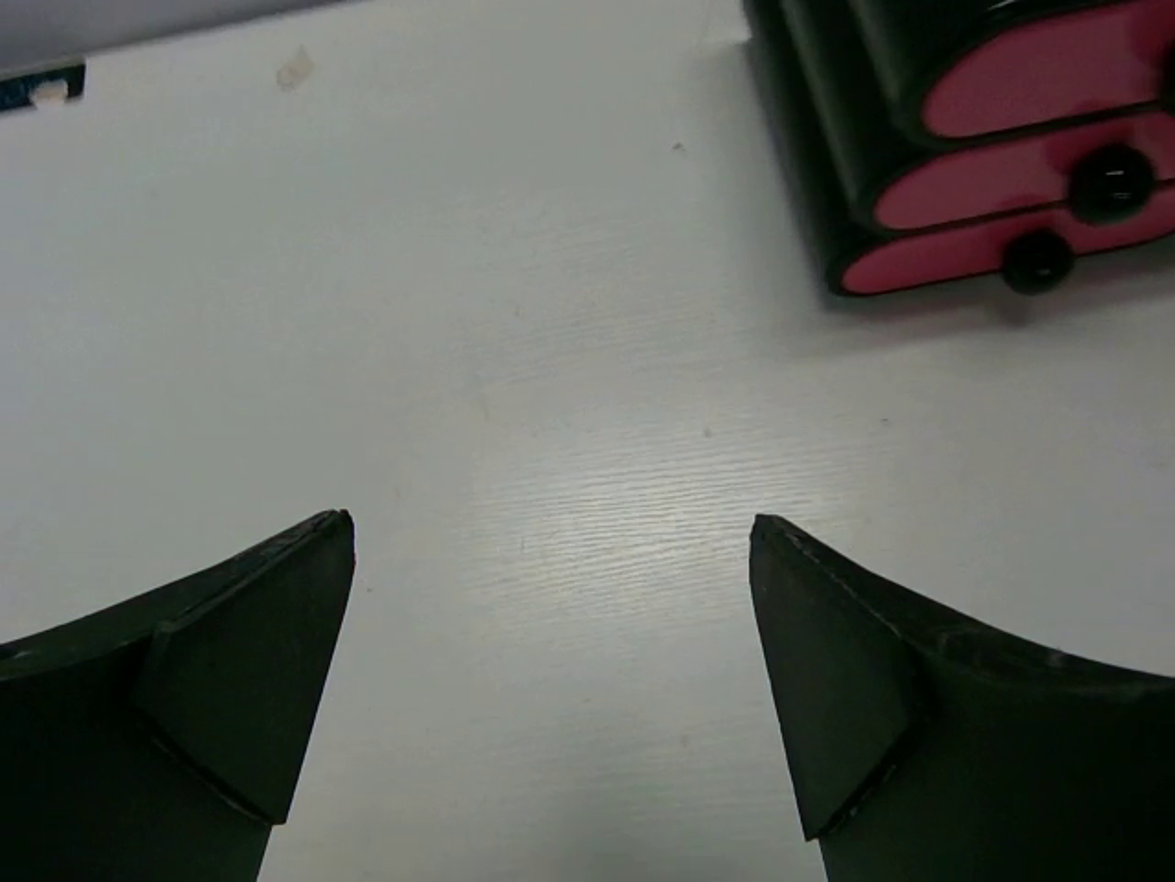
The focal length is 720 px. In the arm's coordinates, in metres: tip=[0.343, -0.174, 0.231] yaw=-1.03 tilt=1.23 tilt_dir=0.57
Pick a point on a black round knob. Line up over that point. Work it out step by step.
Black round knob: at (1111, 182)
Going straight down, the gripper lands at: (597, 632)
Error right in the image ~ 0.210 m
Error up in the image ~ 0.161 m
Image right, in the arm's axes = (cos(yaw), sin(yaw)) = (cos(-1.03), sin(-1.03)) = (0.515, -0.857)
Image up, in the arm's axes = (-sin(yaw), cos(yaw)) = (0.857, 0.515)
Move = error right * image right + error up * image up = 0.210 * (0.515, -0.857) + 0.161 * (0.857, 0.515) = (0.246, -0.097) m
New position = tip + move = (0.343, -0.174) + (0.246, -0.097) = (0.589, -0.271) m
Length of the move = sqrt(0.246**2 + (-0.097)**2) = 0.264 m
Lined up before moving (within 0.02 m)? 0.264 >= 0.02, so no
